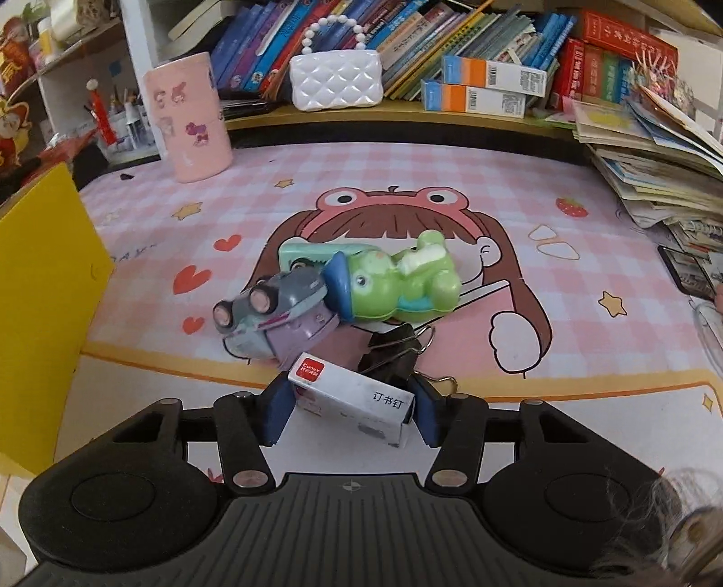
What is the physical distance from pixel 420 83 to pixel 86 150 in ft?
2.057

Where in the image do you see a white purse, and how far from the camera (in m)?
(337,83), 0.387 m

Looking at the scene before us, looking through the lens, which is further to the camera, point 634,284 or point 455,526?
point 634,284

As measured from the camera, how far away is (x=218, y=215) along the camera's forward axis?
0.990 feet

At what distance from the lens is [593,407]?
14.5cm

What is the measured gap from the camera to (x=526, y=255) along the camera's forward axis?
0.237m

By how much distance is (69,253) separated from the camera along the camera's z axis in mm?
186

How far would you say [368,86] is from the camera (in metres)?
0.392

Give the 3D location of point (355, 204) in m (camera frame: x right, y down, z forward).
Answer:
(-0.005, -0.079, 0.296)

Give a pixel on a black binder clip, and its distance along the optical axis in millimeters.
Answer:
[389, 353], 167 millimeters

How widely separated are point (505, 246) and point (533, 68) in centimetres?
30.6

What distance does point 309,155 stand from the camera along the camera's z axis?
1.274ft

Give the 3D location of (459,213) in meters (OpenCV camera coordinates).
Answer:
(0.085, -0.069, 0.280)

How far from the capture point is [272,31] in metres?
0.382

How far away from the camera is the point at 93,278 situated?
0.219 m

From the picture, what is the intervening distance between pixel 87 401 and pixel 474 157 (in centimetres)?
44.6

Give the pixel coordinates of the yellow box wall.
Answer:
(40,316)

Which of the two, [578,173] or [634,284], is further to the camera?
[578,173]

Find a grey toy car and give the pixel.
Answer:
(271, 307)

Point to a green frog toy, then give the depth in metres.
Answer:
(402, 285), 0.175 metres

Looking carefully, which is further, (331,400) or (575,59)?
(575,59)

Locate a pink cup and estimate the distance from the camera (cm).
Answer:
(189, 131), 32.8 cm

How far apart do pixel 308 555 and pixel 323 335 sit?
125 millimetres
